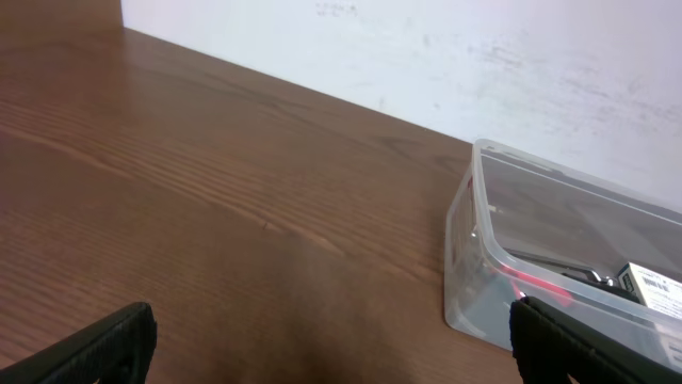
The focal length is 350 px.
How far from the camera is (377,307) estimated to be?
0.285m

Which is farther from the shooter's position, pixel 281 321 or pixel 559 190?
pixel 559 190

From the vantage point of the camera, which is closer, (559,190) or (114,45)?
(559,190)

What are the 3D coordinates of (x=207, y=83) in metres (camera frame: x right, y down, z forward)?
(-0.206, -0.165, 0.520)

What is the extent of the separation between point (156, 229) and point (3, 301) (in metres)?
0.099

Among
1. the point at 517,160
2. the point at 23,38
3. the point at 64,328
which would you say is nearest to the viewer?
the point at 64,328

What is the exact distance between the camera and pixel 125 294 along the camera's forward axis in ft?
0.788

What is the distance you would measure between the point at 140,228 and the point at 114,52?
1.269 feet

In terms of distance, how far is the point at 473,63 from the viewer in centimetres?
51.9

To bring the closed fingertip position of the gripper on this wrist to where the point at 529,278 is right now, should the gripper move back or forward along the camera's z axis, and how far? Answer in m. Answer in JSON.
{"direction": "forward", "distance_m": 0.124}

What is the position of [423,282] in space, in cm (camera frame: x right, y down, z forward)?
(7.4, 8.2, 31.9)

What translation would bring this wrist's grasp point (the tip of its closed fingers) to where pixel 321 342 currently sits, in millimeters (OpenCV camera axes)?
(-15, 75, 154)

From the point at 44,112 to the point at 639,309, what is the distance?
1.833ft

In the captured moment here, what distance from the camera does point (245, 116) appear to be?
47.1cm

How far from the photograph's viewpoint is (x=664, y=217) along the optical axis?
1.177ft

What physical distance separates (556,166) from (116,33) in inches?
27.30

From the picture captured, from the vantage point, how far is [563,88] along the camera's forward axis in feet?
1.679

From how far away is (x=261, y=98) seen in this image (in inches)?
20.72

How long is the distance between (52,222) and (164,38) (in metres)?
0.457

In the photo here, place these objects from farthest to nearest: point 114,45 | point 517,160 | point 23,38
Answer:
point 114,45
point 23,38
point 517,160

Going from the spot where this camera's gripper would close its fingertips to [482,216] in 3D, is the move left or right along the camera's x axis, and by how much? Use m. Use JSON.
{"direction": "right", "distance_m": 0.097}

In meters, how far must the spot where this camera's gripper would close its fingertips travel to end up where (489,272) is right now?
0.164

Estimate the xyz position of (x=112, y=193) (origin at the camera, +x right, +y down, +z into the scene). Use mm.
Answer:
(-208, 1, 308)

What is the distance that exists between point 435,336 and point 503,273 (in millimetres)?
89

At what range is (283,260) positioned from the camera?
29.9cm

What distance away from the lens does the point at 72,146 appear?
342 mm
